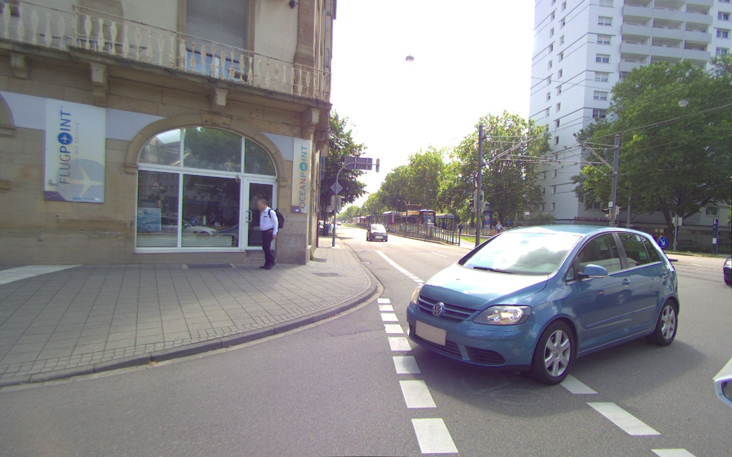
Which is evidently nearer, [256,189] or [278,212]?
[278,212]

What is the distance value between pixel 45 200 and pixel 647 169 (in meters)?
49.7

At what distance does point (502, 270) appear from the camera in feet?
14.7

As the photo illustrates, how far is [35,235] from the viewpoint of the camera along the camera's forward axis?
8.48m

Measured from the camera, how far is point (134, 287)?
23.1 ft

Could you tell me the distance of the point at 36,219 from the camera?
8481 millimetres

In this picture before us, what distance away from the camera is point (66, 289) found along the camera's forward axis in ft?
21.3

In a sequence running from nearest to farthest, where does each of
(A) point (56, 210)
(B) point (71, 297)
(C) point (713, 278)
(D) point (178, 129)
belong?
(B) point (71, 297), (A) point (56, 210), (D) point (178, 129), (C) point (713, 278)

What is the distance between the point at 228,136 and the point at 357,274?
529cm

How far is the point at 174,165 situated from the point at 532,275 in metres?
9.41

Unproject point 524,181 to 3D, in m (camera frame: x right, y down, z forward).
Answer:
(27.67, -8.55, 66.63)

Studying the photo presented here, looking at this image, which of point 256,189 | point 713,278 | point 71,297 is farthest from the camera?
point 256,189

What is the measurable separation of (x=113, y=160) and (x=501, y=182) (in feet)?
203

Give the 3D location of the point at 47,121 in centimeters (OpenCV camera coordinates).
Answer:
(-726, -238, 848)

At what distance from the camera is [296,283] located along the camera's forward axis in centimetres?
835

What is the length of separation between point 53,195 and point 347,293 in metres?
7.13

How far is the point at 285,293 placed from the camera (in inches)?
286

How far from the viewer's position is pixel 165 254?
9843mm

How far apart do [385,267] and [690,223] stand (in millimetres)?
67677

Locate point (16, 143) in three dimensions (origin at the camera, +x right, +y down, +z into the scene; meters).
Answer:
(-7.75, -1.86, 8.26)

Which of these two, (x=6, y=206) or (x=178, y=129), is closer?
(x=6, y=206)

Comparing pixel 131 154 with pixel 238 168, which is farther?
pixel 238 168

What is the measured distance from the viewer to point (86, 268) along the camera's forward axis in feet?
27.3
